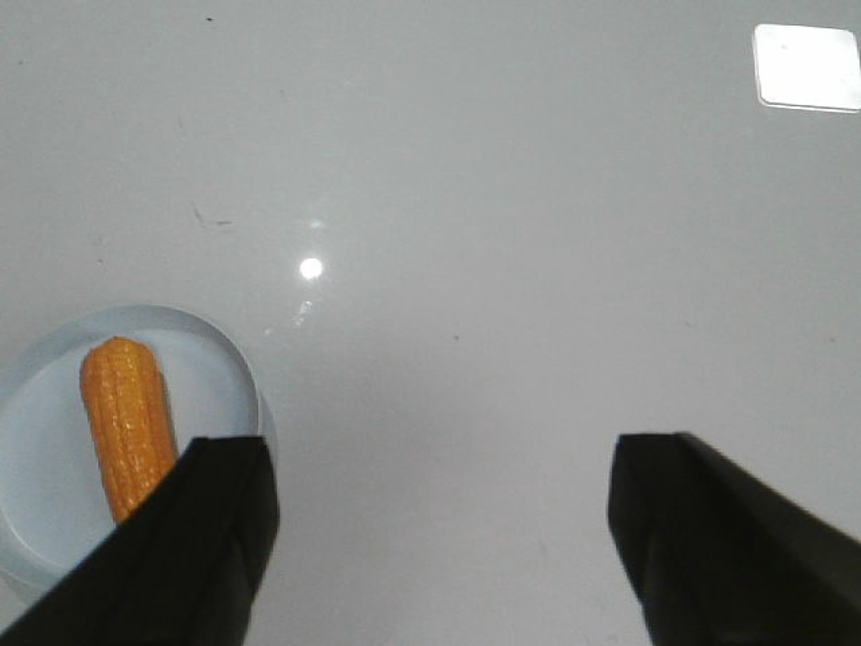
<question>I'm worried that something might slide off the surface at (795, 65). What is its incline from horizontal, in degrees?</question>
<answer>0</answer>
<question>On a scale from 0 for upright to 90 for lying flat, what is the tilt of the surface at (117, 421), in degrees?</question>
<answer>76</answer>
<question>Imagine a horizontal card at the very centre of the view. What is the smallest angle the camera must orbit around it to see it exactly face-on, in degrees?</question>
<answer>24</answer>
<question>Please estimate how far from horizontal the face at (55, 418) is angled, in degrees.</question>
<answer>1</answer>
